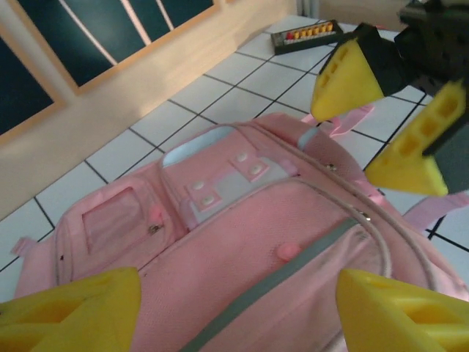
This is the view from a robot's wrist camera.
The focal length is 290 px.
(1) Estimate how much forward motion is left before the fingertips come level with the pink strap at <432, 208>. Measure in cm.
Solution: 21.0 centimetres
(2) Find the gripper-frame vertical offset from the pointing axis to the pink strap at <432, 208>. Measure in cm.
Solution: Down: 10.5 centimetres
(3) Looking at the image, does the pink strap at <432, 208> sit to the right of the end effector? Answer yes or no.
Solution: Yes
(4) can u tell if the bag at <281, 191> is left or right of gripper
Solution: Right
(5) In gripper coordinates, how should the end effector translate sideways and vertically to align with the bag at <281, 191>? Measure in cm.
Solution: Right: 4.0 centimetres; down: 5.4 centimetres
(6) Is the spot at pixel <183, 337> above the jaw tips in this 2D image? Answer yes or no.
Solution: No
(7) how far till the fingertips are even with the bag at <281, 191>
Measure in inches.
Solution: 6.2 inches
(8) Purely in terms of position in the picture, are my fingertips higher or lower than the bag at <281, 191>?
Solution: Lower
